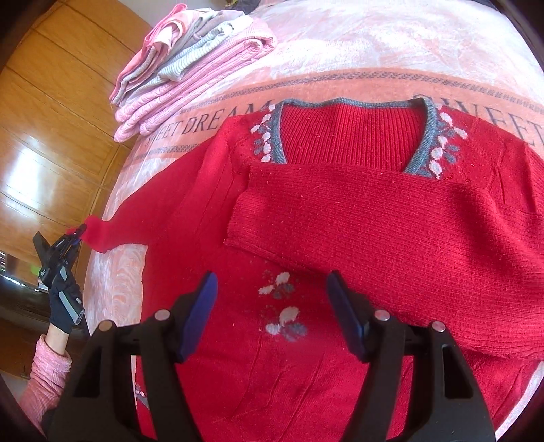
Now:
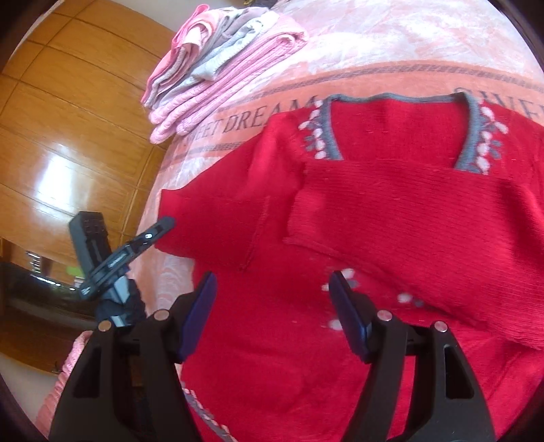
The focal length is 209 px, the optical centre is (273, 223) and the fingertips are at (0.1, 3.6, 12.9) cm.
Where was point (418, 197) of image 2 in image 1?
[361, 200]
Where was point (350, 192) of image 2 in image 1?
[291, 195]
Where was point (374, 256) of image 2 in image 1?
[311, 260]
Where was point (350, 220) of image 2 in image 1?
[288, 223]
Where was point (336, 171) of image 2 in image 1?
[279, 174]
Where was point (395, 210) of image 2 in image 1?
[335, 214]
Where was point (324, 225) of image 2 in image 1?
[263, 228]
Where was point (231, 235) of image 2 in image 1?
[177, 237]
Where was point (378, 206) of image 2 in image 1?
[317, 209]
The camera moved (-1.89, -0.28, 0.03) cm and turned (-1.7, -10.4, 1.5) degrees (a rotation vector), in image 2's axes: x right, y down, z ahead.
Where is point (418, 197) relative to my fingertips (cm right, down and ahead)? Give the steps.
In image 1: (361, 200)
Lens distortion: too large to triangulate
Depth ≈ 11.6 cm
Right of the camera ≈ 9.8 cm
Down from the camera ≈ -1.8 cm
From the fingertips = (right, down, depth) - fingertips = (9.8, -1.8, 11.6) - (0.1, 3.6, 12.9) = (9.7, -5.4, -1.3) cm
Between the fingers? no
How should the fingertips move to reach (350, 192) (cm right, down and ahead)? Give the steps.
In image 1: (291, 195)
Lens distortion: too large to triangulate
Depth ≈ 15.5 cm
Right of the camera ≈ 6.1 cm
Down from the camera ≈ -2.4 cm
From the fingertips = (right, down, depth) - fingertips = (6.1, -2.4, 15.5) - (0.1, 3.6, 12.9) = (6.0, -6.0, 2.6) cm
Between the fingers? no
